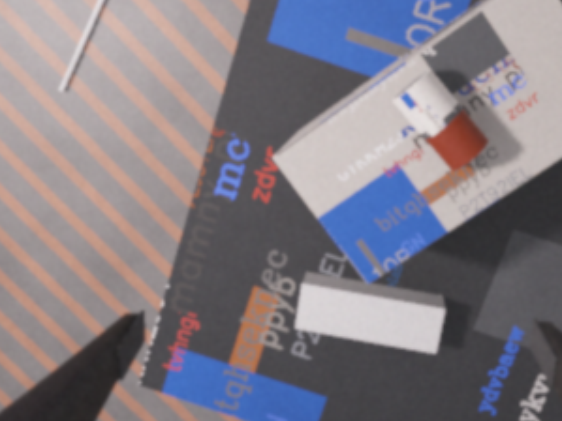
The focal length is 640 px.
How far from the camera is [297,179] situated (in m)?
0.370

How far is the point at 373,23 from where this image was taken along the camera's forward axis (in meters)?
0.432

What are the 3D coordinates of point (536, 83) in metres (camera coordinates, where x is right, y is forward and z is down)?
(0.139, 0.331, -0.069)

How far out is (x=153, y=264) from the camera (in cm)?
51.2

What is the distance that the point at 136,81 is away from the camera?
474 millimetres

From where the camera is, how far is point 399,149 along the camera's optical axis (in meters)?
0.354

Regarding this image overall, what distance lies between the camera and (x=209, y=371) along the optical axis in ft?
1.733

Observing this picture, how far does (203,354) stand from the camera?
525 mm

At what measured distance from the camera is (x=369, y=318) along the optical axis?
46.7 cm

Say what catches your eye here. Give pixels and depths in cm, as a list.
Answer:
- box (497, 83): 33.5 cm
- battery (440, 121): 32.1 cm
- block (371, 312): 46.6 cm
